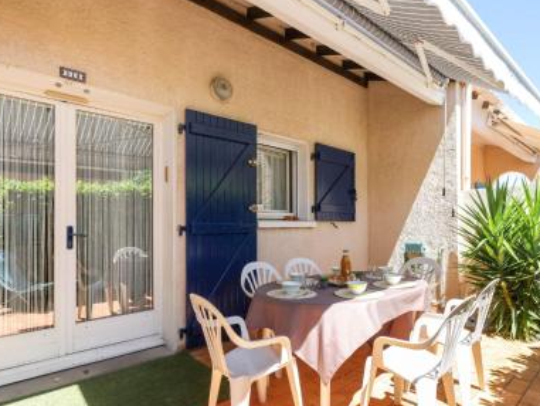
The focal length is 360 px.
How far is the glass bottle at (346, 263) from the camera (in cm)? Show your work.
Edge pixels: (345, 249), (346, 281)
Physical span: about 29.3 cm
Apparent span = sqrt((346 - 345)^2 + (281 - 249)^2) = 32 px
Depth = focal length * physical span / apparent span = 360 * 29.3 / 32 = 329.6 cm
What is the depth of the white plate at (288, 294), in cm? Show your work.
Edge pixels: (266, 294), (316, 293)
Physical span: about 39.7 cm
Apparent span = sqrt((316 - 266)^2 + (294 - 293)^2) = 50 px
Depth = focal length * physical span / apparent span = 360 * 39.7 / 50 = 285.8 cm
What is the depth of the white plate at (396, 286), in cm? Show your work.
Edge pixels: (372, 285), (414, 284)
Physical span: about 38.0 cm
Apparent span = sqrt((414 - 372)^2 + (285 - 284)^2) = 42 px
Depth = focal length * physical span / apparent span = 360 * 38.0 / 42 = 325.7 cm
